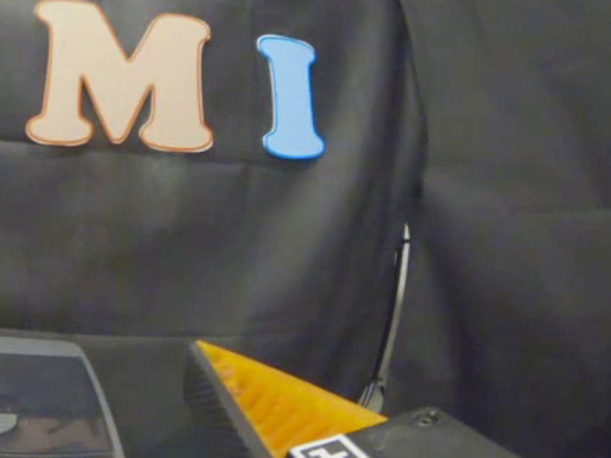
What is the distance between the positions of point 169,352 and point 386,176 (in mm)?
634

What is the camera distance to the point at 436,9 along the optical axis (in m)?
1.086

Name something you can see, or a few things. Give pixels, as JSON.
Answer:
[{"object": "black cloth booth wall", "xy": [504, 205]}]

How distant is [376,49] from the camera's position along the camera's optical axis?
1.040 meters

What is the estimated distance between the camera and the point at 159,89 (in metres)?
0.719

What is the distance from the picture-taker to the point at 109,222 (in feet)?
2.276

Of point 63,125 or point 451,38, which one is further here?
point 451,38

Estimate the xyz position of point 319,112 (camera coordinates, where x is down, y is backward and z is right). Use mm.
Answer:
(-271, -938, 40)

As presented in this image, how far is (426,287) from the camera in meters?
1.140

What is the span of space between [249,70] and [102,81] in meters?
0.299

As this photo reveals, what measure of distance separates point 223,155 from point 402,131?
0.511m

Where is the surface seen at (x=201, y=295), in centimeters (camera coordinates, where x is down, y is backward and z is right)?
(13.7, -79.8, -18.0)

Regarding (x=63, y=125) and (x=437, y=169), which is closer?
(x=63, y=125)

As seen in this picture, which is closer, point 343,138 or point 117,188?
point 117,188

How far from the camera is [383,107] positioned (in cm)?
103.1

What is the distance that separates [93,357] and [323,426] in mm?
709

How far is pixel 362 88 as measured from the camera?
100.4 centimetres

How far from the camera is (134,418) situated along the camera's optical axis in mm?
736
